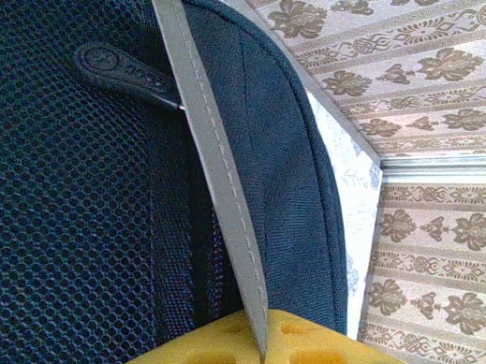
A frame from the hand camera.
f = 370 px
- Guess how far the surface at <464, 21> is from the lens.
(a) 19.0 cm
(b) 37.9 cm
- b
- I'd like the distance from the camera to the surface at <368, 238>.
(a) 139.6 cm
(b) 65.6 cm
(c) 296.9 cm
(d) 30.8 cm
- b
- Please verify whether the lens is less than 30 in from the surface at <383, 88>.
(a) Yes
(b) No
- a
